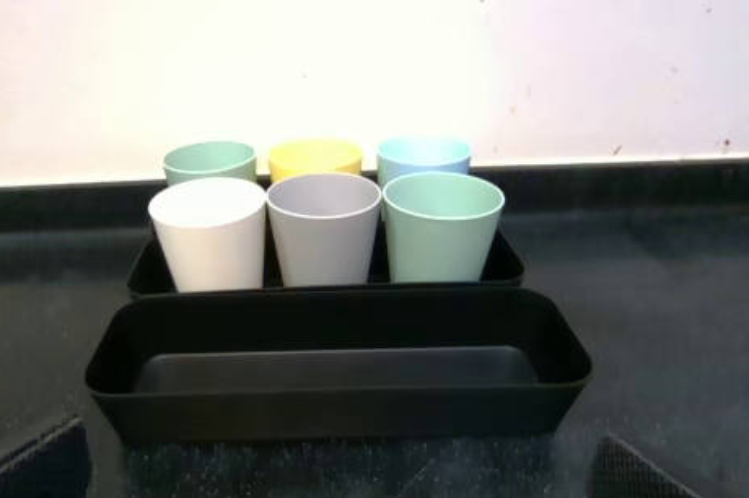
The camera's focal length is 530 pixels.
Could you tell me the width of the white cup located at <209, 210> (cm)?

7.0

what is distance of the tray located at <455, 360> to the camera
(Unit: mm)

347

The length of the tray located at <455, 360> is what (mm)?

277

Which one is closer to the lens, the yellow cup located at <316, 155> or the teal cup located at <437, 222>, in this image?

teal cup

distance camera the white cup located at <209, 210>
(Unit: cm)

39.1

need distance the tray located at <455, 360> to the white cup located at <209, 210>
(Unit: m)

0.205

